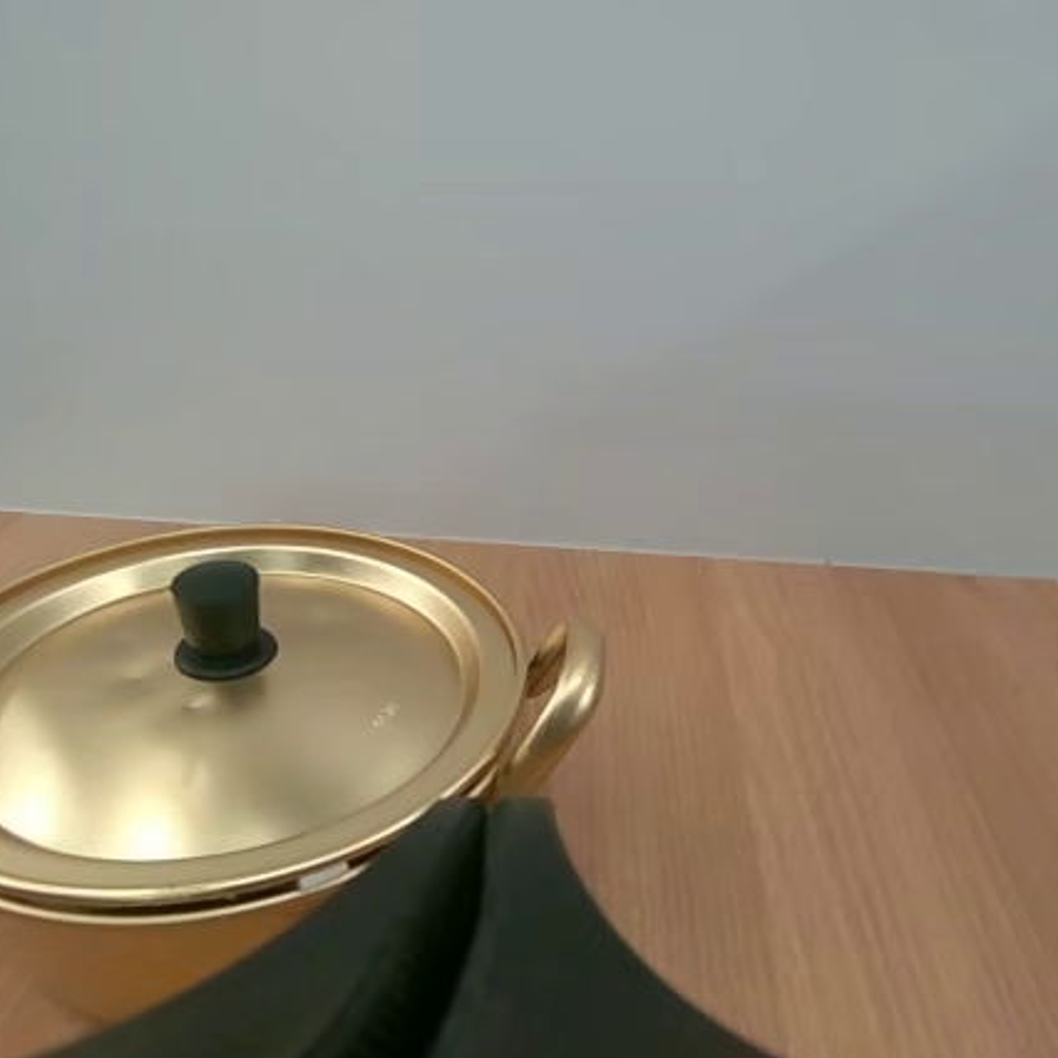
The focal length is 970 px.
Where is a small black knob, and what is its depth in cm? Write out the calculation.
Position in the image: (224, 622)
Edges: (219, 559), (227, 678)
Size in the image = √((227 − 219)² + (678 − 559)²) = 119 px
Real size ≈ 3.0 cm
Depth = focal length × real size / size in the image = 970 × 3.0 / 119 = 24.5 cm
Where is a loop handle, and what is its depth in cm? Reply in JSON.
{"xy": [560, 701], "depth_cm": 21.9}
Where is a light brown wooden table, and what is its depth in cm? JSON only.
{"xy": [979, 823], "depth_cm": 34.2}
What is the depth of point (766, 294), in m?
0.44
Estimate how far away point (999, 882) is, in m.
0.32
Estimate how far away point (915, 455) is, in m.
0.48
